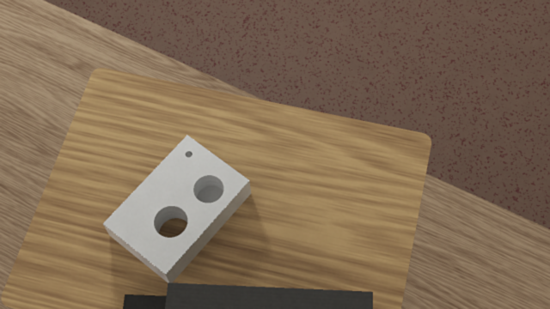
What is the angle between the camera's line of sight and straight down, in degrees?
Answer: 26°.
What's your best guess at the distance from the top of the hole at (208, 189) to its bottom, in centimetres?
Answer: 3 cm.
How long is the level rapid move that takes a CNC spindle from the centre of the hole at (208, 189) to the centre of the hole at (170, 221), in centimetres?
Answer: 6 cm.
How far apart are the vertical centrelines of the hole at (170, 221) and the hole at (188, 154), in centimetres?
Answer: 9 cm.
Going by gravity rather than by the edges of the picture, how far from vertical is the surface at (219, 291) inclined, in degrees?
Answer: 90°.
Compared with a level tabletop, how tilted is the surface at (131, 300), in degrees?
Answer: 0°.
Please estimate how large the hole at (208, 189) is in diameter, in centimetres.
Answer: 4 cm.
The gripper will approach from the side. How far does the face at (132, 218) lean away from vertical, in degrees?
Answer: 90°.
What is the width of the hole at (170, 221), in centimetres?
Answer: 4 cm.
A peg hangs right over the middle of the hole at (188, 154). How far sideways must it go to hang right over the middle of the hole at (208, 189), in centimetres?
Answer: 5 cm.
